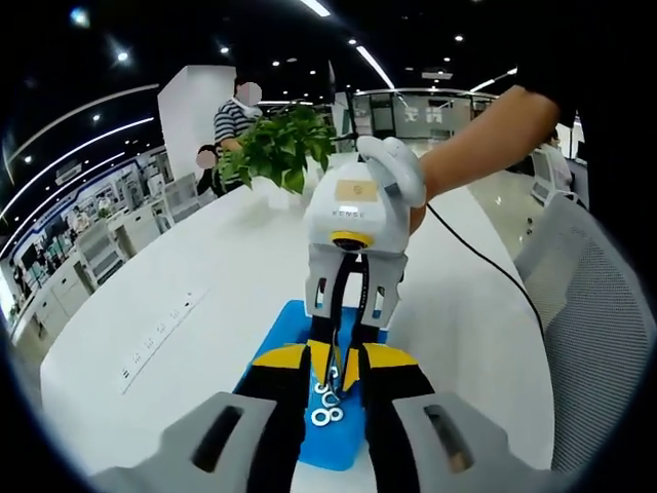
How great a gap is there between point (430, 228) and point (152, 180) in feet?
11.35

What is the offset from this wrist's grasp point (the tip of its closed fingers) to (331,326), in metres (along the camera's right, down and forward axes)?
(-0.005, 0.008, 0.060)

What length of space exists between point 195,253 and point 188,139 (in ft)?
9.59

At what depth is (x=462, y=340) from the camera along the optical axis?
217mm

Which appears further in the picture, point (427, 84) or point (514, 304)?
point (427, 84)

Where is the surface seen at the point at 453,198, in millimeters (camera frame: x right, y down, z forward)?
(375, -153, 591)

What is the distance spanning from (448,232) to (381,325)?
14.05 inches

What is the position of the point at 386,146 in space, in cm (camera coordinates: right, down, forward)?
(3.3, -6.3, 12.1)

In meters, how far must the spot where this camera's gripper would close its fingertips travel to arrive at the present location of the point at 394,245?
0.08

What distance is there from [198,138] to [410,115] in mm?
5387

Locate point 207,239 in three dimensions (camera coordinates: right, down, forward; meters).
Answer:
(-0.385, -0.024, 0.590)

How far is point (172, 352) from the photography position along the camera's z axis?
0.24m

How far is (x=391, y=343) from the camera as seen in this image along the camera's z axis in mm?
240

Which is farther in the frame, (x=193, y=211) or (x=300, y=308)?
(x=193, y=211)

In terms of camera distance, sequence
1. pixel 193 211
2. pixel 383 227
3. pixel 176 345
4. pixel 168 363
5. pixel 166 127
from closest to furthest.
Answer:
pixel 383 227
pixel 168 363
pixel 176 345
pixel 193 211
pixel 166 127

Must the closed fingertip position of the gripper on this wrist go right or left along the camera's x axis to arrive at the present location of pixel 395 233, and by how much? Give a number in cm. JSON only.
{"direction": "right", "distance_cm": 3.6}

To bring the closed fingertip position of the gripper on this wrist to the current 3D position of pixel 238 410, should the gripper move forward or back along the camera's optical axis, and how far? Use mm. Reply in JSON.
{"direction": "back", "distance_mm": 62}

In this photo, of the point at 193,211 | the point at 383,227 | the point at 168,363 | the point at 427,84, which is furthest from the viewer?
the point at 427,84

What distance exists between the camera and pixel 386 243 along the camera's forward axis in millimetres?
139

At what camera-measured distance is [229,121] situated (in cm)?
110.6

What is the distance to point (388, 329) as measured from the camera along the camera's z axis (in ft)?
0.85

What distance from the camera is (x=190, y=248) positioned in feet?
1.85

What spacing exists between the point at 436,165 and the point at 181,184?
2.59 m

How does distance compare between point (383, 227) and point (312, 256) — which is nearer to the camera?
point (383, 227)

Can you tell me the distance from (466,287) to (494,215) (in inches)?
103.87

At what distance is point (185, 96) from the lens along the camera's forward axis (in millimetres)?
1973

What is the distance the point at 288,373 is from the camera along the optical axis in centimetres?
8.0
